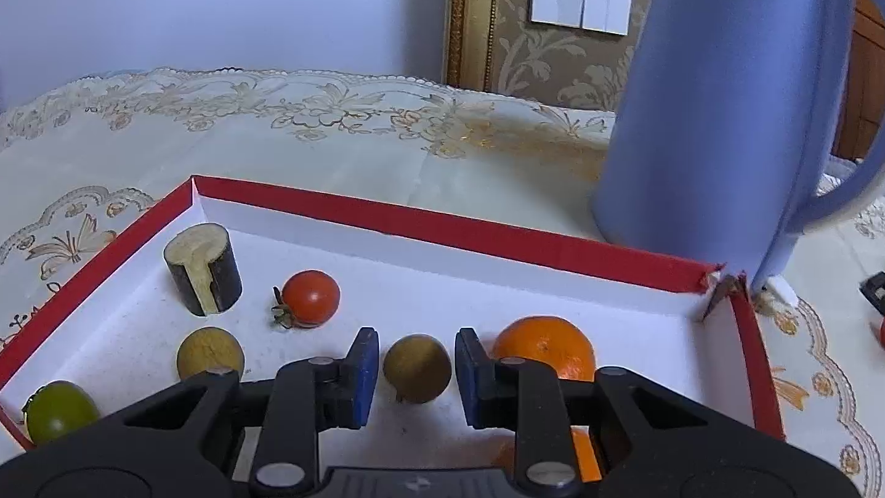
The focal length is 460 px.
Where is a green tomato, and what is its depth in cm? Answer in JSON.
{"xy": [60, 410], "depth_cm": 12.9}
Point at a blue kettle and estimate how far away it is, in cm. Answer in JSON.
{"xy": [724, 89], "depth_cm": 18.9}
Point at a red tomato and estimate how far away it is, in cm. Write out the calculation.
Pixel: (311, 297)
Edges: (306, 327), (308, 270)
Apparent span = √((308 - 306)² + (327 - 270)²) = 57 px
Real span ≈ 2.6 cm
Distance = focal length × real span / apparent span = 460 × 2.6 / 57 = 21.0 cm
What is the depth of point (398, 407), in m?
0.179
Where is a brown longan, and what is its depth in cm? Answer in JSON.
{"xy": [210, 353], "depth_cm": 16.6}
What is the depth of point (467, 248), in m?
0.237
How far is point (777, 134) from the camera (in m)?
0.183
